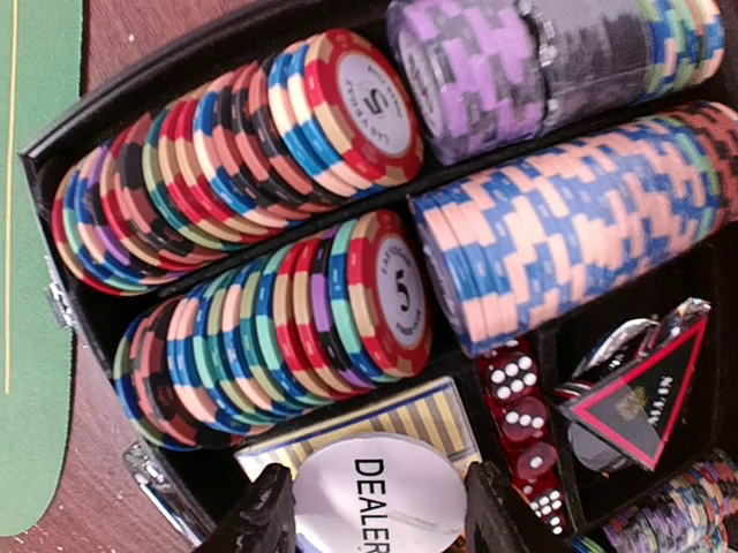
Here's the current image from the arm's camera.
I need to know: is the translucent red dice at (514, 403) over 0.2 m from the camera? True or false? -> false
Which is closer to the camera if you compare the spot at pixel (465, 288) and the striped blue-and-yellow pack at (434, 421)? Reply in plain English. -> The spot at pixel (465, 288).
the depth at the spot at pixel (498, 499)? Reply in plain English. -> The spot at pixel (498, 499) sits about 0.073 m away.
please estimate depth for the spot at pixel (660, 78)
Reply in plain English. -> Depth: 0.072 m.
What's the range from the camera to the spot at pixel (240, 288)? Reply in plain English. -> About 0.080 m.
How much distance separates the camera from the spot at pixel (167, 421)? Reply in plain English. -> Approximately 0.074 m.
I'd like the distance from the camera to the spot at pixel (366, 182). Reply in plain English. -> The spot at pixel (366, 182) sits about 0.080 m away.
